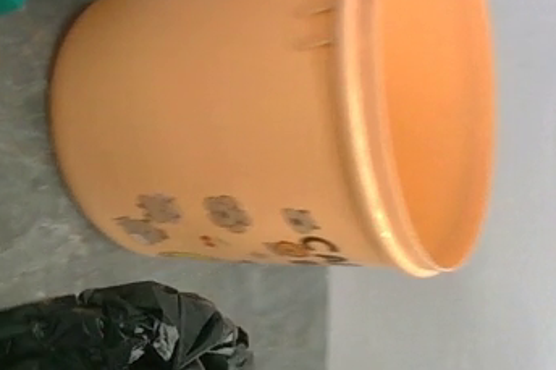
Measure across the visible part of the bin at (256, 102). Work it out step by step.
Actual span ~ 31.8 cm
Edges: (49, 84), (495, 84)
Span in pixels = 495 - 49 = 446 px
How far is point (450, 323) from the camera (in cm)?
80.7
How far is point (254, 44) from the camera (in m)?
0.372
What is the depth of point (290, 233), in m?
0.413
